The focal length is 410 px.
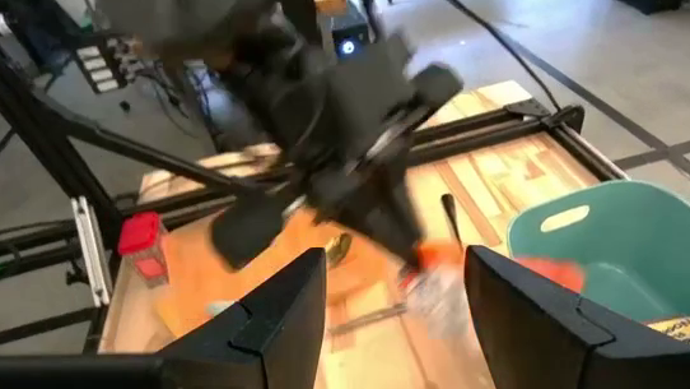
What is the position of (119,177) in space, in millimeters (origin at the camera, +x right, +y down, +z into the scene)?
(-1207, -88, 2272)

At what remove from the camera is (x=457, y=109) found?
79.7 cm

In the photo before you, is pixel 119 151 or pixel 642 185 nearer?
pixel 642 185

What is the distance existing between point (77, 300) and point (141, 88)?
1.930 metres

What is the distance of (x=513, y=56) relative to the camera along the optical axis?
276.5 centimetres

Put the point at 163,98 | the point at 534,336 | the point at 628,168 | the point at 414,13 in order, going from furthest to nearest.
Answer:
the point at 414,13
the point at 163,98
the point at 628,168
the point at 534,336

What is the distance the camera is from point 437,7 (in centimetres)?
372.5

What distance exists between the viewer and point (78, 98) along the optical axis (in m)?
3.256

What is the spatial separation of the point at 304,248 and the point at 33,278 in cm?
191.8

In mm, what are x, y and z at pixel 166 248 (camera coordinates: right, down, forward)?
(-244, 73, 578)

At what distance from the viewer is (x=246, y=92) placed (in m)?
0.236

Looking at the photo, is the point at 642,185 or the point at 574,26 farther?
the point at 574,26

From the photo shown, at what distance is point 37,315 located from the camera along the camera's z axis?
68.73 inches

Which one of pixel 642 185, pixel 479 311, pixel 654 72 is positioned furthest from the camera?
pixel 654 72

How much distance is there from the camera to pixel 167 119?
107.30 inches

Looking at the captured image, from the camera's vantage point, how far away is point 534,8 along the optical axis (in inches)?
131.92

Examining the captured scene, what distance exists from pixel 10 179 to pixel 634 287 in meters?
3.302

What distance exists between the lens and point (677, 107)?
6.708ft

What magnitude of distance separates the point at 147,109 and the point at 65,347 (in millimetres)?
1768

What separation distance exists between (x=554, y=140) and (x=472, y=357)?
421 mm

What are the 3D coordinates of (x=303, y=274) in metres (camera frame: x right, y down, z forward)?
(-0.009, 0.017, 0.089)

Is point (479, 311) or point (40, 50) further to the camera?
point (40, 50)

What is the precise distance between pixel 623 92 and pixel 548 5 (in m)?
1.480
